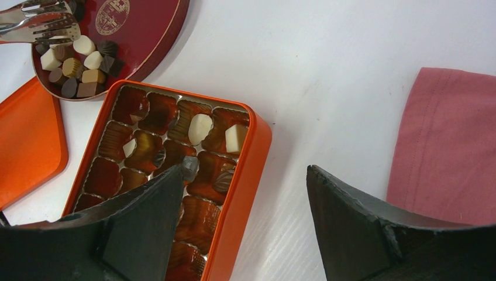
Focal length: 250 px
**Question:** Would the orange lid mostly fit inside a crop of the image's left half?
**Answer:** yes

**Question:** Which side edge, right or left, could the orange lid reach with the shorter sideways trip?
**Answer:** left

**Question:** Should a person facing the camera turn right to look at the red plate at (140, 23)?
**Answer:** yes

